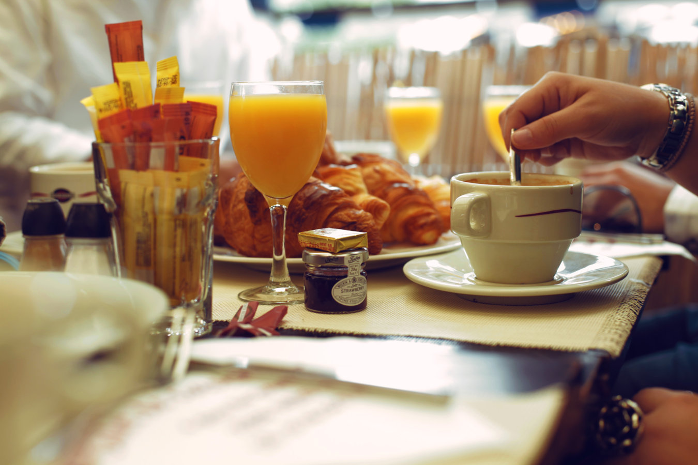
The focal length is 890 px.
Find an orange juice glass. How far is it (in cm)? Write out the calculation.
Location: (276, 158)
Edge pixels: (276, 303), (278, 83)
Size in pixels = √((278 − 276)² + (303 − 83)²) = 220 px
Actual size ≈ 16.3 cm
Distance = focal length × actual size / size in pixels = 890 × 16.3 / 220 = 65.9 cm
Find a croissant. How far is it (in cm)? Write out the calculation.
Location: (298, 217)
Edge pixels: (217, 215), (372, 217)
Size in pixels = √((372 − 217)² + (217 − 215)²) = 155 px
Actual size ≈ 12.7 cm
Distance = focal length × actual size / size in pixels = 890 × 12.7 / 155 = 72.9 cm
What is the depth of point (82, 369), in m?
0.390
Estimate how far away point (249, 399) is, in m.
0.452
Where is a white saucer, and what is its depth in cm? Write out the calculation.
Location: (514, 295)
Edge pixels: (405, 274), (624, 276)
Size in pixels = √((624 − 405)² + (276 − 274)²) = 219 px
Actual size ≈ 15.9 cm
Distance = focal length × actual size / size in pixels = 890 × 15.9 / 219 = 64.6 cm
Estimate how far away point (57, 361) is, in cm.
38.4
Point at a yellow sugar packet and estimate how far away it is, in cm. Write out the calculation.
Location: (196, 223)
Edge pixels: (192, 299), (199, 158)
Size in pixels = √((199 − 192)² + (299 − 158)²) = 141 px
Actual size ≈ 8.9 cm
Distance = focal length × actual size / size in pixels = 890 × 8.9 / 141 = 56.2 cm
